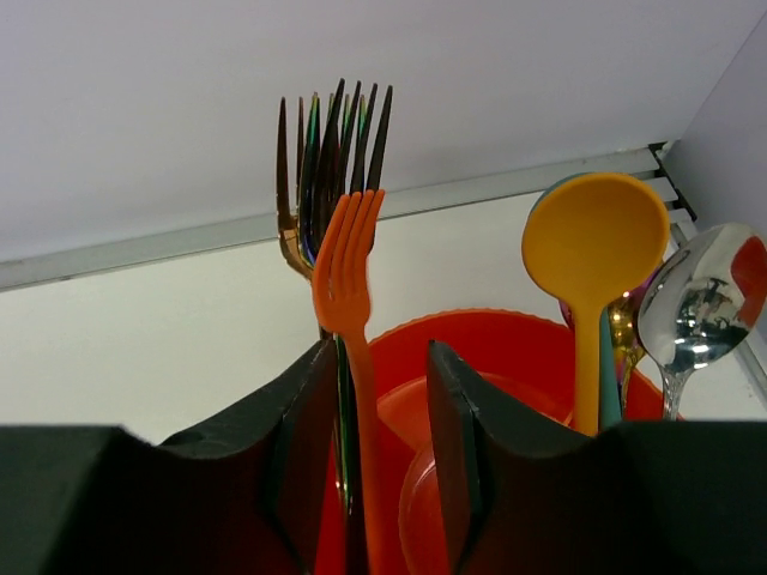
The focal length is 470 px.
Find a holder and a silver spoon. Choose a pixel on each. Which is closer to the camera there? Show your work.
Holder: pixel (503, 347), depth ≈ 20.0 cm
Silver spoon: pixel (701, 301), depth ≈ 13.3 cm
Depths: 13.3 < 20.0
Closer to the camera: silver spoon
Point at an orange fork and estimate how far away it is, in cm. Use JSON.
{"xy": [349, 276], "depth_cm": 14.5}
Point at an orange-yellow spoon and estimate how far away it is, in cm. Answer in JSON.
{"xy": [596, 246], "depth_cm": 13.5}
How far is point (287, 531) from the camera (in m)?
0.078
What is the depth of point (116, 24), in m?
0.213
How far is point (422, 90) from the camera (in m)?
0.276
